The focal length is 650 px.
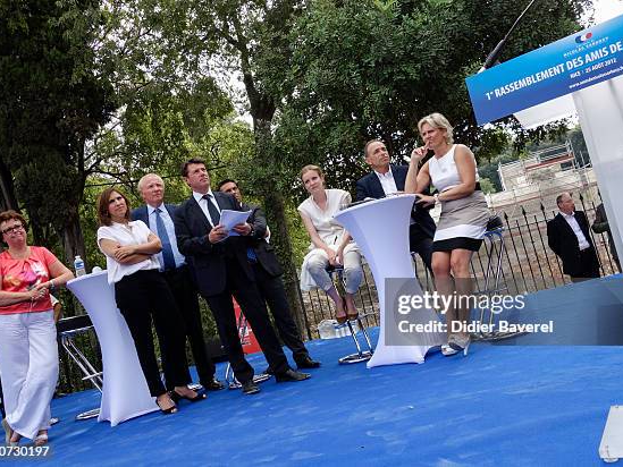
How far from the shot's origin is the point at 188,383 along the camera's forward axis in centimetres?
567

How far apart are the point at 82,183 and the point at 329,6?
17.8 ft

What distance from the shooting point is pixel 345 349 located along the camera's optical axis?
6312mm

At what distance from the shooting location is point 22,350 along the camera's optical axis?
4711mm

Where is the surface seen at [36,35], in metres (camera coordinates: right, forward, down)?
(-4.51, 10.69, -3.25)

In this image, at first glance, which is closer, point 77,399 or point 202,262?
point 202,262

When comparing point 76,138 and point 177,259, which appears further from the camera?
point 76,138

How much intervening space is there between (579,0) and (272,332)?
8468 millimetres

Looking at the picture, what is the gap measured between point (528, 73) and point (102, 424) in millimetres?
4208

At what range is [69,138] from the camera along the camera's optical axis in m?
11.0

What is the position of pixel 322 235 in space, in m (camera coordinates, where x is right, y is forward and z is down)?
(0.10, 5.48, 0.01)

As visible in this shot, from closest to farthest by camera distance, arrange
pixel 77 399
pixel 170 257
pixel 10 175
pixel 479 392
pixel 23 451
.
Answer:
pixel 479 392
pixel 23 451
pixel 170 257
pixel 77 399
pixel 10 175

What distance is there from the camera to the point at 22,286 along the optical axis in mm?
4743

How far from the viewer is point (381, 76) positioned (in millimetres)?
8985

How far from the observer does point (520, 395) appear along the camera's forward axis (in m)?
2.91

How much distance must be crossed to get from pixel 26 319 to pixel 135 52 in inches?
281

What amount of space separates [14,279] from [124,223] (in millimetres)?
868

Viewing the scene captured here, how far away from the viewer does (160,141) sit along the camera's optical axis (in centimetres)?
1257

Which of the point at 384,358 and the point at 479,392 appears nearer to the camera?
the point at 479,392

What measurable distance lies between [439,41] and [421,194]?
486 cm

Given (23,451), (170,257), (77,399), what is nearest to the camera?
(23,451)

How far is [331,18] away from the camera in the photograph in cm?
914

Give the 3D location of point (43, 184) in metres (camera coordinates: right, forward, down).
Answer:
(-4.36, 10.58, -0.80)
